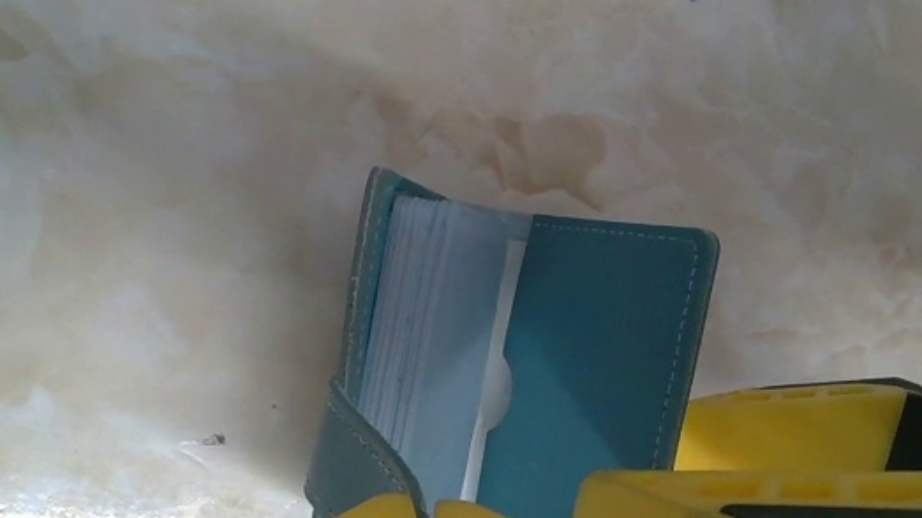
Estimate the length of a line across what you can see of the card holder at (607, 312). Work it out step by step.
True size: about 8.6 cm
Opposite edges: (345, 344), (682, 409)
Size in pixels = sqrt((682 - 345)^2 + (409 - 344)^2) = 343 px
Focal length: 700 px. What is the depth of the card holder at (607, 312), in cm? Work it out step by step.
Depth = focal length * true size / size in pixels = 700 * 8.6 / 343 = 17.6 cm
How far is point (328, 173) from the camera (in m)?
0.188
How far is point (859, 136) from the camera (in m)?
0.254
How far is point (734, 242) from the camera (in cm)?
23.9
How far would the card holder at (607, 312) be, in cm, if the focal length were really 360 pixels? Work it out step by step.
Depth = focal length * true size / size in pixels = 360 * 8.6 / 343 = 9.0 cm
